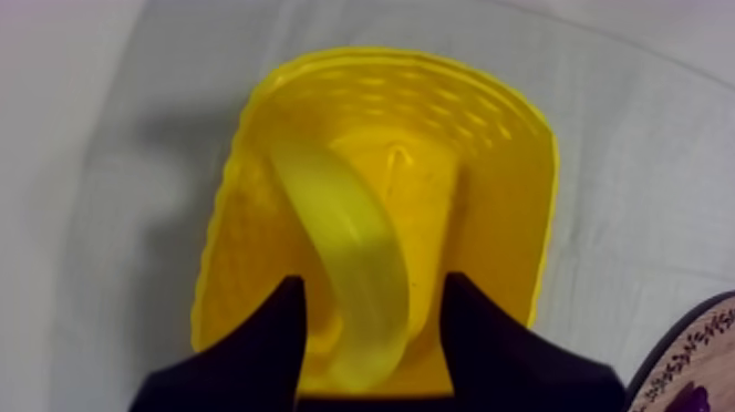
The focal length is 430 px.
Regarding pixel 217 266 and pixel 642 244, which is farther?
pixel 642 244

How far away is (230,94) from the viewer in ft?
1.211

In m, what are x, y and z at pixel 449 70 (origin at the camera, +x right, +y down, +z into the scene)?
(0.050, -0.083, 0.249)

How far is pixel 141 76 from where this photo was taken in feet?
1.240

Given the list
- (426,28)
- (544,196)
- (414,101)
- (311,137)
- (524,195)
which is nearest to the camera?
(544,196)

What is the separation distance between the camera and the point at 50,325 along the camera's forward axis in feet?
1.139

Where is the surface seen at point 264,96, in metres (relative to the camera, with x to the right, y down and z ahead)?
(-0.062, -0.065, 0.245)

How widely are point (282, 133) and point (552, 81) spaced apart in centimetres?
24.7

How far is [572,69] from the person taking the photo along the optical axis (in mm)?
355

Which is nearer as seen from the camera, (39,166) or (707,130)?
(707,130)

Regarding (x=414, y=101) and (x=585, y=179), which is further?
(x=585, y=179)

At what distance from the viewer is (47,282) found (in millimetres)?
350

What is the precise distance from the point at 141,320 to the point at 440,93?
1.054 feet

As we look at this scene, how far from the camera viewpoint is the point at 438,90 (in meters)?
0.275

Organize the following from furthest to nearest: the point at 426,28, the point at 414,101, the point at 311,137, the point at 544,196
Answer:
the point at 426,28 > the point at 311,137 > the point at 414,101 > the point at 544,196

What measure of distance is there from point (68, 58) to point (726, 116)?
749 millimetres

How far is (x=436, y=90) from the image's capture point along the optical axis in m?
0.276

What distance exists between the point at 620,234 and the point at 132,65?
1.653 feet

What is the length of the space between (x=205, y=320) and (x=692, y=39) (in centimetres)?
53.4

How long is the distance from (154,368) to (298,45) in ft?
1.070

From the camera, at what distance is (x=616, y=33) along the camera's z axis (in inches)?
13.94

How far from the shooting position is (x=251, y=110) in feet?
0.801

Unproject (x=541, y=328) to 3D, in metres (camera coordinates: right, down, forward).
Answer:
(0.147, 0.103, 0.329)
